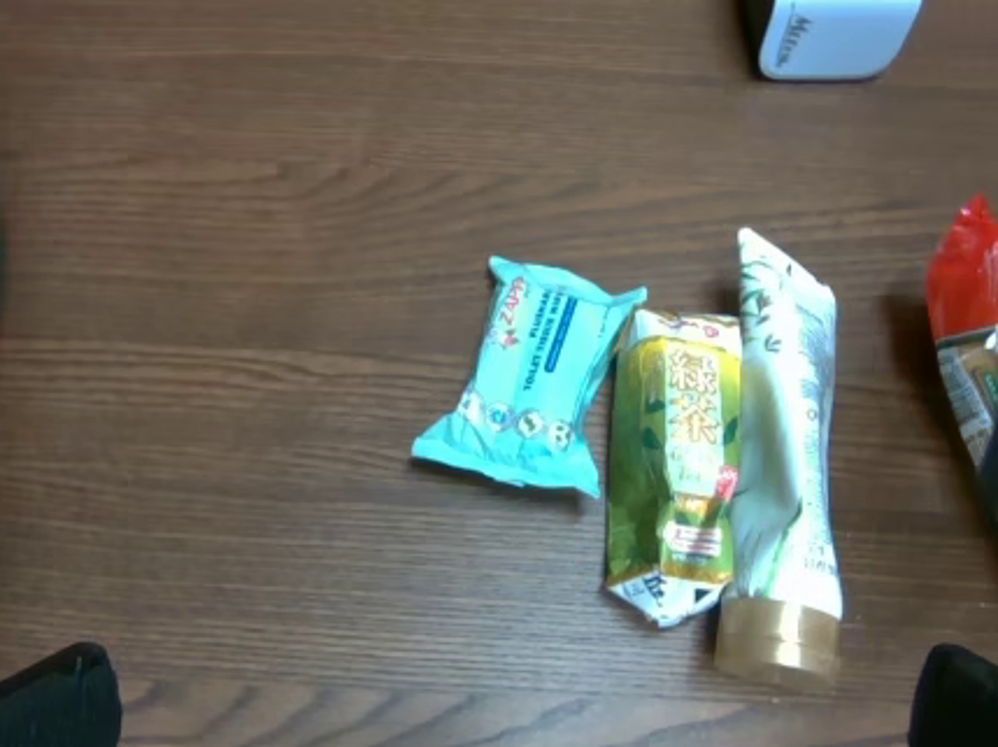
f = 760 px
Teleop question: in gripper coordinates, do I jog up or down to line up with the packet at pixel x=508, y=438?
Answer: down
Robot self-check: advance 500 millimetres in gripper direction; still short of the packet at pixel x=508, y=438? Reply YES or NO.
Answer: NO.
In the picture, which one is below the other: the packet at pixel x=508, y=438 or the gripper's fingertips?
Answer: The gripper's fingertips.
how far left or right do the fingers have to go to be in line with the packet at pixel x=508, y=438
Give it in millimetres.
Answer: right 2
